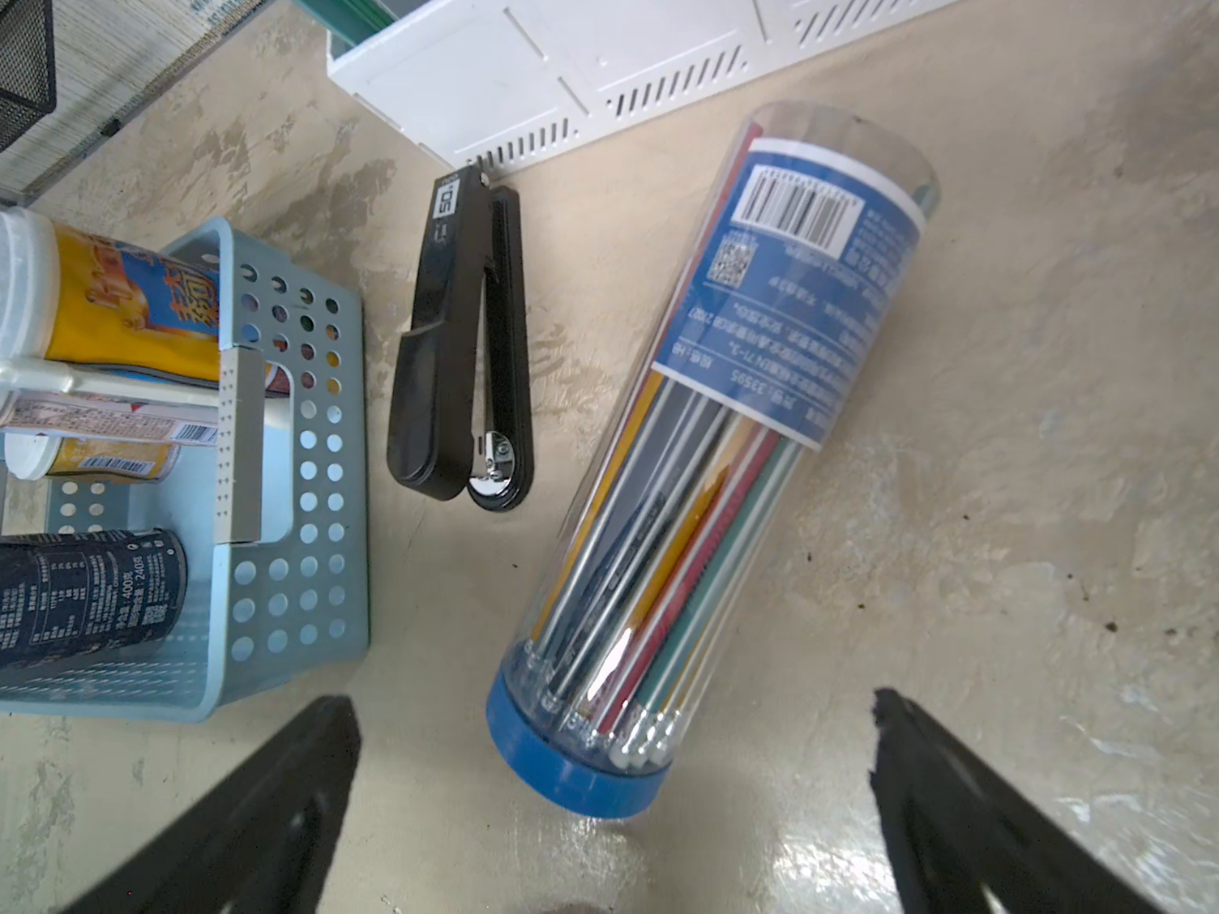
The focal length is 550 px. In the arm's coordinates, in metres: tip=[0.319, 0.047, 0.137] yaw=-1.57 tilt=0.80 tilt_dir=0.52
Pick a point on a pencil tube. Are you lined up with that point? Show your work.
Pencil tube: at (823, 202)
Where the gripper would land if it went straight down: (765, 635)
Gap right in the picture ~ 0.036 m
Gap up in the picture ~ 0.117 m
Picture right, in the arm's axes = (cos(yaw), sin(yaw)) = (cos(-1.57), sin(-1.57)) = (0.001, -1.000)
Picture up, in the arm's axes = (-sin(yaw), cos(yaw)) = (1.000, 0.001)
Move = gap right * picture right + gap up * picture up = 0.036 * (0.001, -1.000) + 0.117 * (1.000, 0.001) = (0.117, -0.036) m
New position = tip + move = (0.319, 0.047) + (0.117, -0.036) = (0.436, 0.011) m
Distance to move = sqrt(0.117**2 + (-0.036)**2) = 0.122 m
Lined up (within 0.02 m)? 0.122 >= 0.02, so no
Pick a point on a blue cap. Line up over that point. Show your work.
Blue cap: at (600, 794)
Where the gripper would land if it went straight down: (765, 635)
Gap right in the picture ~ -0.039 m
Gap up in the picture ~ -0.039 m
Picture right, in the arm's axes = (cos(yaw), sin(yaw)) = (cos(-1.57), sin(-1.57)) = (0.001, -1.000)
Picture up, in the arm's axes = (-sin(yaw), cos(yaw)) = (1.000, 0.001)
Move = gap right * picture right + gap up * picture up = -0.039 * (0.001, -1.000) + (-0.039) * (1.000, 0.001) = (-0.039, 0.039) m
New position = tip + move = (0.319, 0.047) + (-0.039, 0.039) = (0.280, 0.086) m
Distance to move = sqrt((-0.039)**2 + 0.039**2) = 0.055 m
Lined up to begin with (within 0.02 m)? 0.055 >= 0.02, so no
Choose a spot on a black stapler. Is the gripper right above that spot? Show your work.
Black stapler: at (444, 456)
Where the gripper would land if it went straight down: (765, 635)
Gap right in the picture ~ -0.110 m
Gap up in the picture ~ 0.061 m
Picture right, in the arm's axes = (cos(yaw), sin(yaw)) = (cos(-1.57), sin(-1.57)) = (0.001, -1.000)
Picture up, in the arm's axes = (-sin(yaw), cos(yaw)) = (1.000, 0.001)
Move = gap right * picture right + gap up * picture up = -0.110 * (0.001, -1.000) + 0.061 * (1.000, 0.001) = (0.061, 0.110) m
New position = tip + move = (0.319, 0.047) + (0.061, 0.110) = (0.380, 0.157) m
Distance to move = sqrt(0.061**2 + 0.110**2) = 0.126 m
Lined up (within 0.02 m)? 0.126 >= 0.02, so no
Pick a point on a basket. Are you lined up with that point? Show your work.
Basket: at (266, 523)
Where the gripper would land if it went straight down: (765, 635)
Gap right in the picture ~ -0.211 m
Gap up in the picture ~ 0.037 m
Picture right, in the arm's axes = (cos(yaw), sin(yaw)) = (cos(-1.57), sin(-1.57)) = (0.001, -1.000)
Picture up, in the arm's axes = (-sin(yaw), cos(yaw)) = (1.000, 0.001)
Move = gap right * picture right + gap up * picture up = -0.211 * (0.001, -1.000) + 0.037 * (1.000, 0.001) = (0.037, 0.211) m
New position = tip + move = (0.319, 0.047) + (0.037, 0.211) = (0.356, 0.258) m
Distance to move = sqrt(0.037**2 + 0.211**2) = 0.214 m
Lined up (within 0.02 m)? 0.214 >= 0.02, so no
